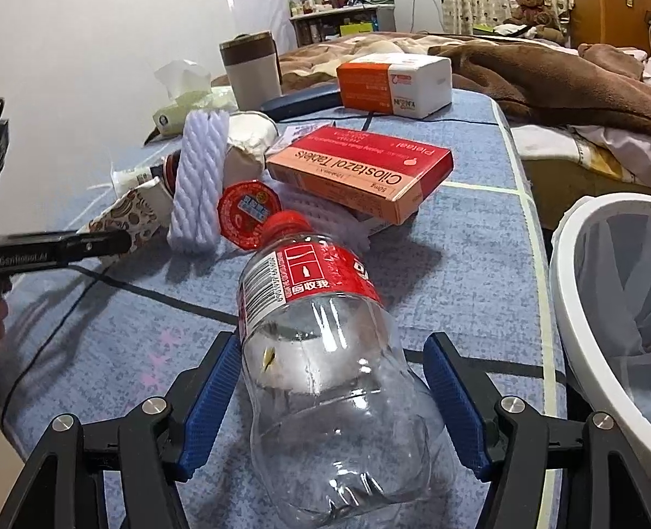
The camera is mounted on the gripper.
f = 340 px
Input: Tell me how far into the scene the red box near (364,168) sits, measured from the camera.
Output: 0.182 m
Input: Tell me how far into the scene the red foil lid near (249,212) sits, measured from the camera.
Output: 0.226 m
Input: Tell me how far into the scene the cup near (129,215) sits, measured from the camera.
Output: 0.235 m
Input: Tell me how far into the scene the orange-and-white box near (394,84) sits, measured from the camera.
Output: 0.354 m
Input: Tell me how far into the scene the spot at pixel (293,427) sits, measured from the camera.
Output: 0.082 m
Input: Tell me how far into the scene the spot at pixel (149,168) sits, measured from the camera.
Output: 0.281 m
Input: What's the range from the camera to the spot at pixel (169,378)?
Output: 0.161 m
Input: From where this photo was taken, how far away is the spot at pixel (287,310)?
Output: 0.103 m
